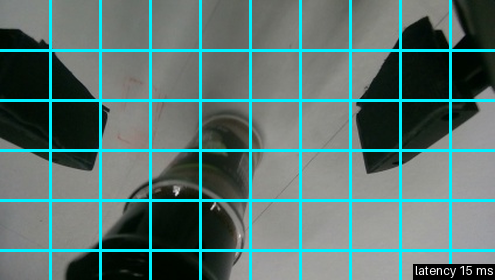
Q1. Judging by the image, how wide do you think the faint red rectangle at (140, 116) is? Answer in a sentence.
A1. The breadth of the faint red rectangle at (140, 116) is about 2.6 cm.

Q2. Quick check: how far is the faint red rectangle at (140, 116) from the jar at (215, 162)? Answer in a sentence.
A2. The vector from the faint red rectangle at (140, 116) to the jar at (215, 162) has a length of 8.3 cm.

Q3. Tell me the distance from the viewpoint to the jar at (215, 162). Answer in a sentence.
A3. The distance between the camera and the jar at (215, 162) comes out to 9.9 cm.

